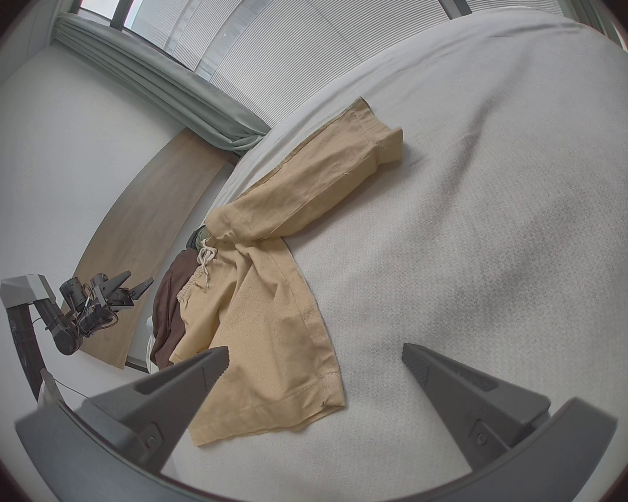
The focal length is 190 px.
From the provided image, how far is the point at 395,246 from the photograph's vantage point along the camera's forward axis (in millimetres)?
116

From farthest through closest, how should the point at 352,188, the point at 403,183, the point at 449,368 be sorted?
1. the point at 352,188
2. the point at 403,183
3. the point at 449,368

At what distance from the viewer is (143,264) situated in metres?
0.72

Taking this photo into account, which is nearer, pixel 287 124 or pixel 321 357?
pixel 321 357

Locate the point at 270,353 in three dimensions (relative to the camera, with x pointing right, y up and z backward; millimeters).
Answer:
(-33, -78, -130)

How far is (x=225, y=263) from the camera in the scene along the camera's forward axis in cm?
32.6

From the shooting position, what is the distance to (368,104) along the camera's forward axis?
265mm

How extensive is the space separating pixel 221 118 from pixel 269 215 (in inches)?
48.83

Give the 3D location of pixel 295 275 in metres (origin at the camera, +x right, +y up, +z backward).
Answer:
(-0.017, -0.022, -0.171)

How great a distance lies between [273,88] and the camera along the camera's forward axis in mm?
934

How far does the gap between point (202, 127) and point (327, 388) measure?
145.6 cm

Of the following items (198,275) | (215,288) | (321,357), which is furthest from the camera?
(198,275)

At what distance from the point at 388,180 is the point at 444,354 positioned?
13.3 centimetres

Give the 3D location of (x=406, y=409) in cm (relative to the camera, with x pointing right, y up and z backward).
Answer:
(4.4, -7.6, -6.7)

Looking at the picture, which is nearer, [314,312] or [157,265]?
[314,312]

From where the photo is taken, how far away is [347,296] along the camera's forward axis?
0.408 feet

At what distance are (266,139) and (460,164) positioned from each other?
3.415 ft

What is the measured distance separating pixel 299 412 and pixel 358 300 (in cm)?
8.3

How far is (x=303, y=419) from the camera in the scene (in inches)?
3.70

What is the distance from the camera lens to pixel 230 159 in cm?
123.0

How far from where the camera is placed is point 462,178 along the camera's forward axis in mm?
100

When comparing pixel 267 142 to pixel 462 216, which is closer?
pixel 462 216

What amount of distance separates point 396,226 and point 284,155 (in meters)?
0.40
